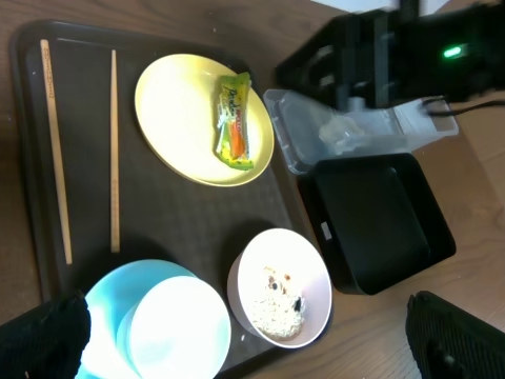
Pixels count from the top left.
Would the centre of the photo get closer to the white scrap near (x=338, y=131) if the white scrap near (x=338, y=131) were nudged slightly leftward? yes
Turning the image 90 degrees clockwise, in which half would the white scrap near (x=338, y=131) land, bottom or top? bottom
